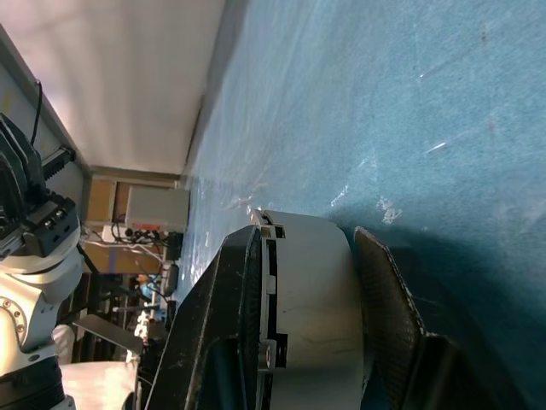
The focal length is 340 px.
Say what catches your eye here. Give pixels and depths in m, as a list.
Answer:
- housing (310, 289): 0.089 m

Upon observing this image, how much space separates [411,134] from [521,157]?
0.035m

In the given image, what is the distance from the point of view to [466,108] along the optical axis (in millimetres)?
84

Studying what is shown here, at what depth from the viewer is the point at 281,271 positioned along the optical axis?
0.299ft

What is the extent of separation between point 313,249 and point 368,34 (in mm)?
89

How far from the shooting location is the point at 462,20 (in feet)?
0.288

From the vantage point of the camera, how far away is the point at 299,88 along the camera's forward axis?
0.642 feet

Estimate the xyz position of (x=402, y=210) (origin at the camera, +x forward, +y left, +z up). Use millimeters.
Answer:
(103, -41, -1)

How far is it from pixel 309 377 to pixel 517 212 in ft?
0.196

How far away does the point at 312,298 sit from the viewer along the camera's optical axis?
8.8 centimetres

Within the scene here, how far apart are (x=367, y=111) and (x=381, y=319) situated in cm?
8.0

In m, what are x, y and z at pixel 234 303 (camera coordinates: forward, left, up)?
(0.066, 0.007, -0.019)

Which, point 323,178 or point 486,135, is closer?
point 486,135

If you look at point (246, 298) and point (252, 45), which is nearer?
point (246, 298)

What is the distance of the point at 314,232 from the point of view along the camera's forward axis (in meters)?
0.104

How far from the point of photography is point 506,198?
0.237 ft

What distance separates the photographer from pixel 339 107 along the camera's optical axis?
0.146 m

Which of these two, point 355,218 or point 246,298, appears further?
point 355,218
